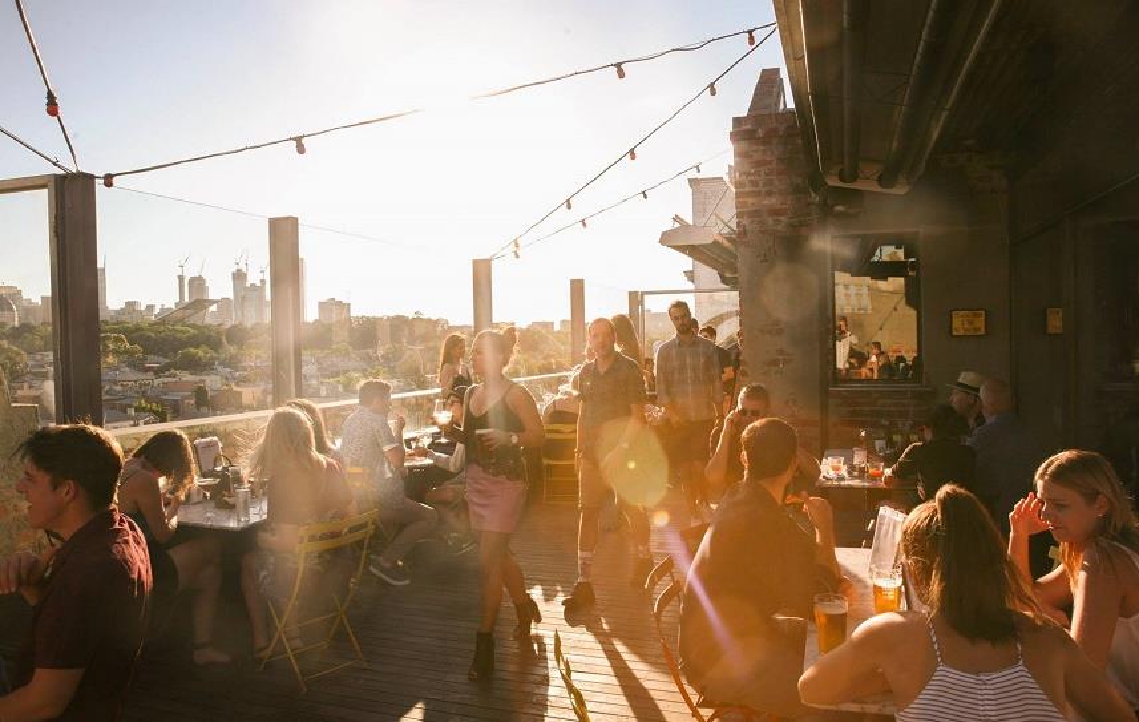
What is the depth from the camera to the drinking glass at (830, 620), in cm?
222.5
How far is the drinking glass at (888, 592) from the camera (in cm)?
246.1
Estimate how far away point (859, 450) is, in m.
5.346
